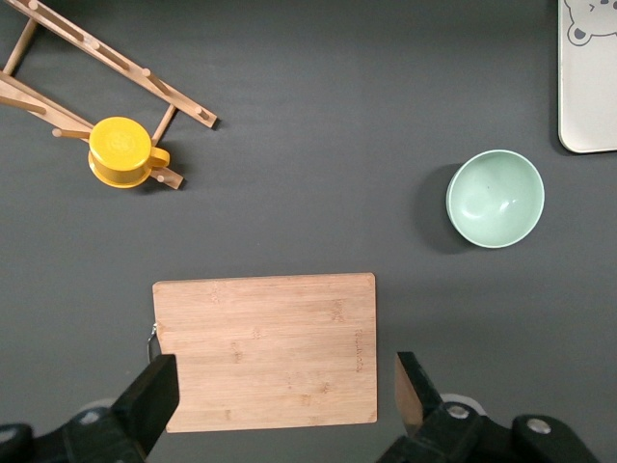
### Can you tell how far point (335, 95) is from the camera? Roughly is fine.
Approximately 54 cm

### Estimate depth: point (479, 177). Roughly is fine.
Approximately 55 cm

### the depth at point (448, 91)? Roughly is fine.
Approximately 55 cm

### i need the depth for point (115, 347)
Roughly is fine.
Approximately 57 cm

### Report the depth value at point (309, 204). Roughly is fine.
Approximately 56 cm

